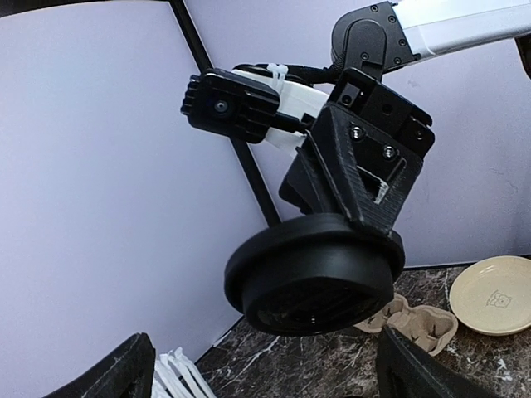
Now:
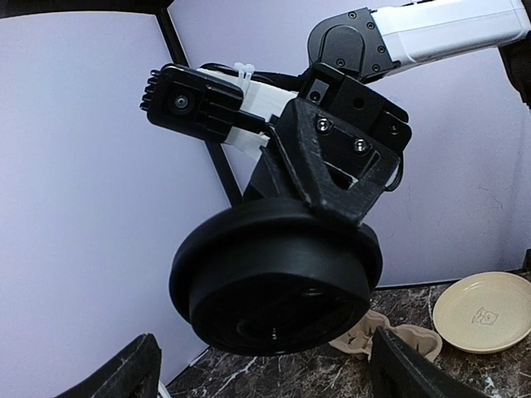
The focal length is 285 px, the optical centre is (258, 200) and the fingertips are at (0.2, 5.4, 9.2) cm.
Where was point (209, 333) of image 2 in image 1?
[261, 321]
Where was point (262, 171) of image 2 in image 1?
[300, 173]
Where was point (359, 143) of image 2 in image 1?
[388, 149]
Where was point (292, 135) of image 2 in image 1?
[330, 146]
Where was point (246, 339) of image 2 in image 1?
[290, 323]
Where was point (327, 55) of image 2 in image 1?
[351, 49]
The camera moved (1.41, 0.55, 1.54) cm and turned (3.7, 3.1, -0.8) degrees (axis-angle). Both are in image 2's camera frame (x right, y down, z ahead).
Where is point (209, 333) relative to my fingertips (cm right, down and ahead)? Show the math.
In image 1: (261, 321)
Lens distortion: too large to triangulate
Depth ≈ 10.2 cm
Right of the camera ≈ -1.9 cm
Down from the camera ≈ 5.2 cm
Offset = (right, down, depth) - fingertips = (-1.9, 5.2, 10.2) - (0.2, 5.4, 9.2) = (-2.1, -0.2, 1.0) cm
Between the fingers? maybe
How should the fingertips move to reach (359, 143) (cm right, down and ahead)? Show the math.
In image 1: (388, 149)
Lens distortion: too large to triangulate
Depth ≈ 13.1 cm
Right of the camera ≈ 4.9 cm
Down from the camera ≈ -2.8 cm
Offset = (right, down, depth) - fingertips = (4.9, -2.8, 13.1) - (0.2, 5.4, 9.2) = (4.7, -8.2, 3.9) cm
Between the fingers? no
